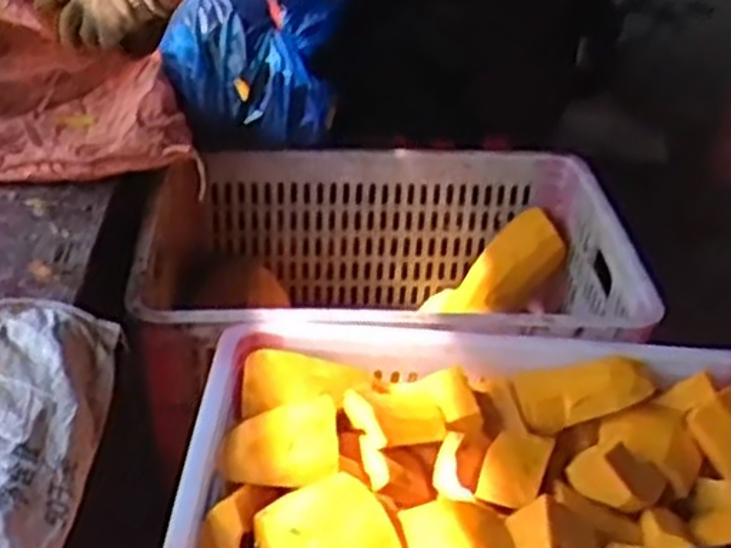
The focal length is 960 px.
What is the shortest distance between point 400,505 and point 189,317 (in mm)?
261

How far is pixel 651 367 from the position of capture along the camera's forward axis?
861 mm

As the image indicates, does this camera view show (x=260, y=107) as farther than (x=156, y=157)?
Yes

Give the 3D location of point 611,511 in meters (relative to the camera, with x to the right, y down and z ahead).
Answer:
(0.193, 0.186, 0.759)

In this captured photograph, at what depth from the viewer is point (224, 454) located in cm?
75.5

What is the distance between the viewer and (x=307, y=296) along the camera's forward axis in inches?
49.57

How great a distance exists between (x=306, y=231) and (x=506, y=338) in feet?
1.337

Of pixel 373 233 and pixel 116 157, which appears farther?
pixel 373 233

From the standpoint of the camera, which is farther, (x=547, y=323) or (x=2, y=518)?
(x=547, y=323)

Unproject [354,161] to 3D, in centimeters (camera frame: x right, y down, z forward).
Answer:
(-1.3, -13.4, 115.5)

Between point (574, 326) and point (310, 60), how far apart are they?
463 millimetres

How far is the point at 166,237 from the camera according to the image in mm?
1035

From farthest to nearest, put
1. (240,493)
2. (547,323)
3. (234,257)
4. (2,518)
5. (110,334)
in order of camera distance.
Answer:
(234,257) → (547,323) → (110,334) → (240,493) → (2,518)

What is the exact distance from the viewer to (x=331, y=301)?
4.166ft

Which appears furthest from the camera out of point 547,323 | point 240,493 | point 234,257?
point 234,257

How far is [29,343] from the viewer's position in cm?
76.2

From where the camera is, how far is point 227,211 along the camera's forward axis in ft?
3.901

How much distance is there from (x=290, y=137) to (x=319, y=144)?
0.034 metres

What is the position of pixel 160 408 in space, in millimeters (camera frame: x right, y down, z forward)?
(-195, 128, 914)

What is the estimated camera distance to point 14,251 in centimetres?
87.3

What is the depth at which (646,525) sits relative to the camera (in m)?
0.744

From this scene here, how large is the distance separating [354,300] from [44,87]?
0.466 m

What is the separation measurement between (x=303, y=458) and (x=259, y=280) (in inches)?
20.15
